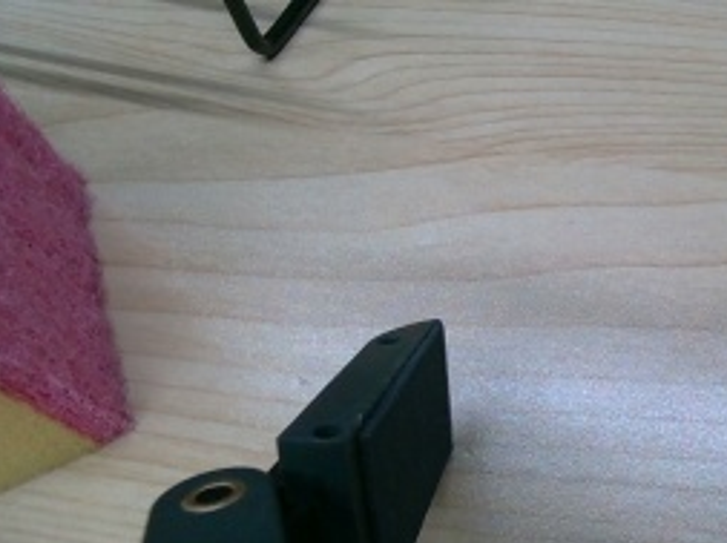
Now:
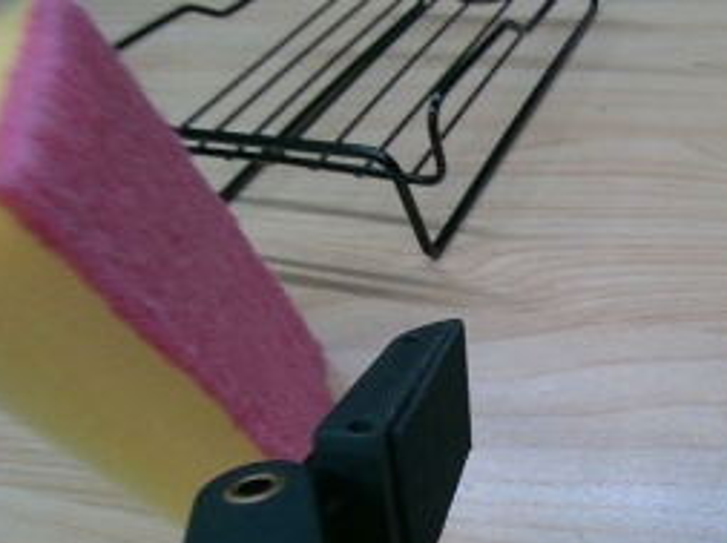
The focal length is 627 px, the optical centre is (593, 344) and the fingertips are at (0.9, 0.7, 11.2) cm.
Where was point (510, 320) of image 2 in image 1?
[376, 147]
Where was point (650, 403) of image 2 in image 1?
[574, 264]
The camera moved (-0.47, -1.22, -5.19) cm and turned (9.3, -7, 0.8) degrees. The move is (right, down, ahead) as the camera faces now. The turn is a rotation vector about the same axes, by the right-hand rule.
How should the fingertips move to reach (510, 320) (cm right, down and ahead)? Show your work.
Same point in image 1: (376, 147)
Lens distortion: small
Corrected for the turn = (376, 147) rotated by (-9.3, 7, -0.8) degrees = (463, 261)
Disparity in y = 261 - 320 = -59 px
Pixels from centre = 261 - 344 = -83 px
Depth = (focal length × move down - pixels from centre × move ahead) / disparity = (627 × (-1.22) - (-83) × (-5.19)) / (-59) = (-764.94 - 430.77) / (-59) = -1195.71 / (-59) = 20.3 cm
Right of the camera = (x - centre x) × depth / focal length = (510 - 593) × 20.3 / 627 = -2.7 cm
Down from the camera = (y - centre y) × depth / focal length = (320 - 344) × 20.3 / 627 = -0.8 cm
Offset = (right, down, depth) - fingertips = (-2.7, -0.8, 20.3) - (0.9, 0.7, 11.2) = (-3.6, -1.5, 9.1) cm
Between the fingers? no
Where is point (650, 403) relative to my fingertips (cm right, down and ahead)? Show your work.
Same point in image 1: (574, 264)
Lens distortion: small
Corrected for the turn = (574, 264) rotated by (-9.3, 7, -0.8) degrees = (650, 366)
Disparity in y = 366 - 403 = -37 px
Pixels from centre = 366 - 344 = 22 px
Depth = (focal length × move down - pixels from centre × move ahead) / disparity = (627 × (-1.22) - 22 × (-5.19)) / (-37) = (-764.94 - (-114.18)) / (-37) = -650.76 / (-37) = 17.6 cm
Right of the camera = (x - centre x) × depth / focal length = (650 - 593) × 17.6 / 627 = 1.6 cm
Down from the camera = (y - centre y) × depth / focal length = (403 - 344) × 17.6 / 627 = 1.7 cm
Offset = (right, down, depth) - fingertips = (1.6, 1.7, 17.6) - (0.9, 0.7, 11.2) = (0.7, 1.0, 6.4) cm
Between the fingers? no
